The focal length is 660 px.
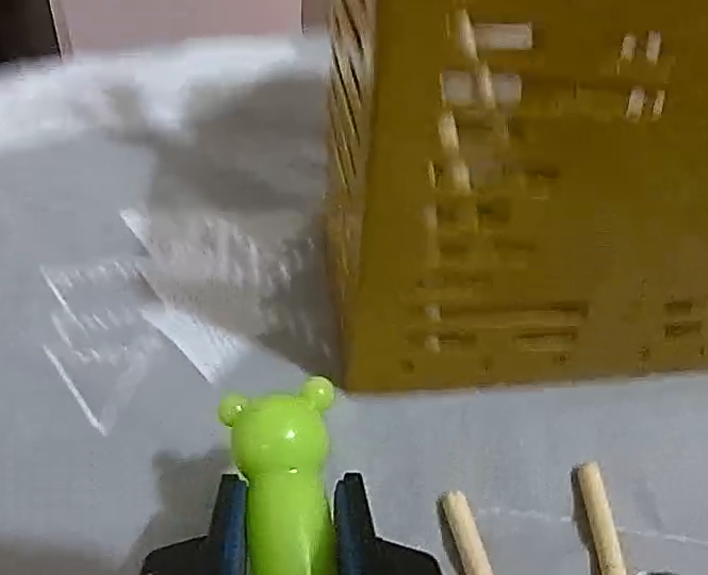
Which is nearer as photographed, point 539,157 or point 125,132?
point 539,157

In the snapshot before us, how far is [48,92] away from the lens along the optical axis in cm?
27.7

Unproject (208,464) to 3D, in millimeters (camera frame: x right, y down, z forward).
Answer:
(-37, 46, 163)

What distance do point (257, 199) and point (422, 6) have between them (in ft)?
0.46

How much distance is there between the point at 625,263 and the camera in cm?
15.6

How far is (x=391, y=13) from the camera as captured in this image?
107 mm

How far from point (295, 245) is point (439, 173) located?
0.10m

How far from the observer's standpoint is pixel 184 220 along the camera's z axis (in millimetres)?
226

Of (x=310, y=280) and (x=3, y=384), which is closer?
(x=3, y=384)

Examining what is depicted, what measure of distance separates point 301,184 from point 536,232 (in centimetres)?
11.9

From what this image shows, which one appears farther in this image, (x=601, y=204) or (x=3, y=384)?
(x=3, y=384)

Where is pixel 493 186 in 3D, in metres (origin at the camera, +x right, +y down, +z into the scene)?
(0.030, -0.021, 0.136)

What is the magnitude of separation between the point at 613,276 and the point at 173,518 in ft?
0.41

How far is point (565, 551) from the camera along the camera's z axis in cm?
15.1

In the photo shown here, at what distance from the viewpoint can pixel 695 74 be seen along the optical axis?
11.9 cm

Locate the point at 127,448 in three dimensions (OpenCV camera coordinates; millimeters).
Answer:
(-60, 43, 164)

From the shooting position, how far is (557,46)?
11.3 cm

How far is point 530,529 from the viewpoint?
15.5 cm

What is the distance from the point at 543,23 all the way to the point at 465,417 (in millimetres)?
108

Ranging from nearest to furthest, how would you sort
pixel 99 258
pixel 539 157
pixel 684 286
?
pixel 539 157 → pixel 684 286 → pixel 99 258

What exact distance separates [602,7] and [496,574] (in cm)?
12.7

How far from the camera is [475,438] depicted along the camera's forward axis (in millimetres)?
174

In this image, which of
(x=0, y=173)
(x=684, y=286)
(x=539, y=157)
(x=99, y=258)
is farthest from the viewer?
(x=0, y=173)
